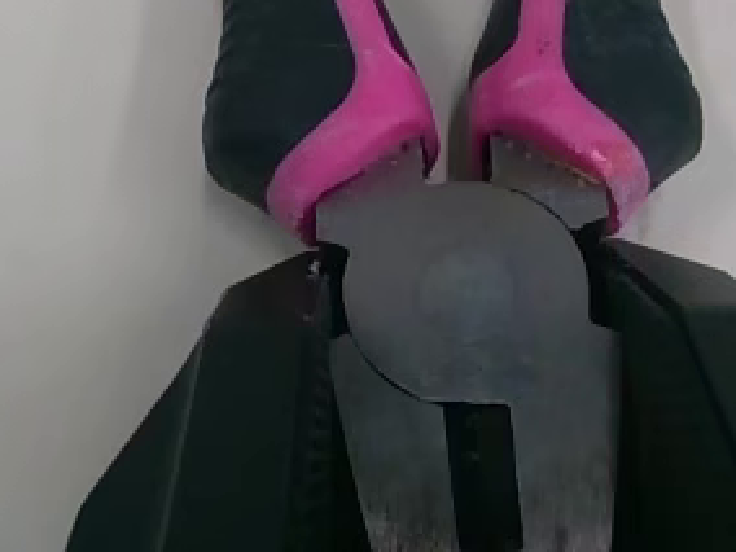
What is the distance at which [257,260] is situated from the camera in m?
0.107

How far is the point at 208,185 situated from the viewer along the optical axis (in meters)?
0.110

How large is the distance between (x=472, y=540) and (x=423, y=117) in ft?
0.128

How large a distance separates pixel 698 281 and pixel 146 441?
4.5cm

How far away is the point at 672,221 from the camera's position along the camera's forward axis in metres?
0.108

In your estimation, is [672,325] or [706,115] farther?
[706,115]

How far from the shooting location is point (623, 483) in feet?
0.255

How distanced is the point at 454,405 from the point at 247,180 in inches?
1.22

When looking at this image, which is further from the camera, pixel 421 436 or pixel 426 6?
pixel 426 6

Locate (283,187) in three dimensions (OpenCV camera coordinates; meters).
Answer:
(-0.008, -0.008, 0.092)

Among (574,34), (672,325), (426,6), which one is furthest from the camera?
(426,6)

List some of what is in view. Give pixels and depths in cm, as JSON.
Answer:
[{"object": "pliers", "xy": [307, 53], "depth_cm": 9.5}]

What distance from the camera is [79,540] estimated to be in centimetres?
6.4

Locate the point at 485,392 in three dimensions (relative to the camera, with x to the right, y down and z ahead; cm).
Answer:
(0.9, 0.9, 7.9)

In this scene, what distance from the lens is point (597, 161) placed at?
0.302 feet

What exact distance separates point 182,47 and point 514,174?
4.6cm

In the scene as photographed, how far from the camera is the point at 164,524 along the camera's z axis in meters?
0.063

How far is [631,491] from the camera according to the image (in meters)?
0.079
